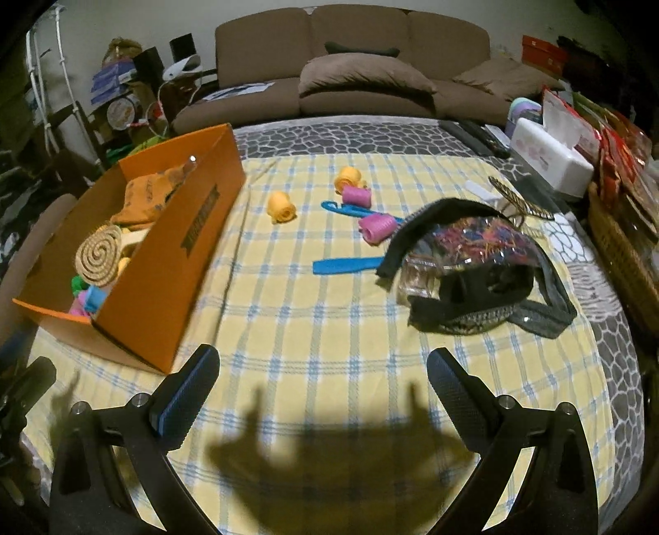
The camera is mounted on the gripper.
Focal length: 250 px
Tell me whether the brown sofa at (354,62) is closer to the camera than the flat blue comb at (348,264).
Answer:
No.
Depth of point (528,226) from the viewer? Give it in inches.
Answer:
~9.0in.
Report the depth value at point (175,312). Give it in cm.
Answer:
~18.9cm.
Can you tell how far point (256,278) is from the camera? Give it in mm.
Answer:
~233mm.
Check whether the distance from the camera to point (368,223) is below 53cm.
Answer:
Yes.
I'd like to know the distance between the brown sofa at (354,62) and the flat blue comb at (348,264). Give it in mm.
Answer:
~946mm.
